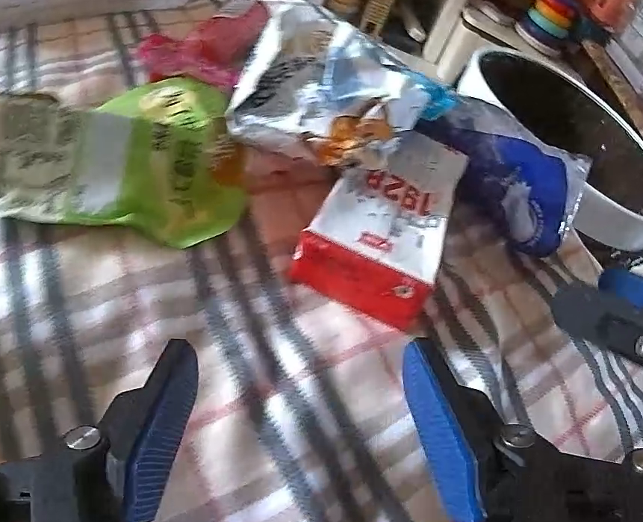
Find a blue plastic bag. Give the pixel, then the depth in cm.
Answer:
(518,175), 20.2 cm

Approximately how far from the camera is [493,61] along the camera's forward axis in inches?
13.93

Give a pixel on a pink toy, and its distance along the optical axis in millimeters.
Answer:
(212,41), 214 millimeters

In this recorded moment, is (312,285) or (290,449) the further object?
(312,285)

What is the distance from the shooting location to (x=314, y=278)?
0.577ft

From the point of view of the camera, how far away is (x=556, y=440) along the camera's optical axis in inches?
6.81

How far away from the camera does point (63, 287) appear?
0.145 m

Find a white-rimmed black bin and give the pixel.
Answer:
[630, 213]

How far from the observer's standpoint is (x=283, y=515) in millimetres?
129

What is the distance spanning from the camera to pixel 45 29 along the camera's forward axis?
0.229 meters

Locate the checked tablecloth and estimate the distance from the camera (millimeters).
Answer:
[115, 340], 142 millimeters

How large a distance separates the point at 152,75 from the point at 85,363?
0.419 ft

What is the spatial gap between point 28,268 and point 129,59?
0.147 meters

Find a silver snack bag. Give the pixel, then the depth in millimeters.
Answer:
(331, 86), 151 millimeters

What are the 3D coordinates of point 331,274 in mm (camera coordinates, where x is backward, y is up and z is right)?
(-171, -5, 4)

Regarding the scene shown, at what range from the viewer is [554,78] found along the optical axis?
0.380 m

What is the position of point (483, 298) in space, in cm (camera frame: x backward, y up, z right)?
(-20.5, -1.8, 7.4)

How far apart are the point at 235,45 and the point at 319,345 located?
0.163m

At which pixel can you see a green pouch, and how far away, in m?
(100,160), 0.158 m

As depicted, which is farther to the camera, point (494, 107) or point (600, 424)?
point (494, 107)

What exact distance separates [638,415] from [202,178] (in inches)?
9.36

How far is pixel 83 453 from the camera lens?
0.069 m

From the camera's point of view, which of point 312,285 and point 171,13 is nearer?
point 312,285
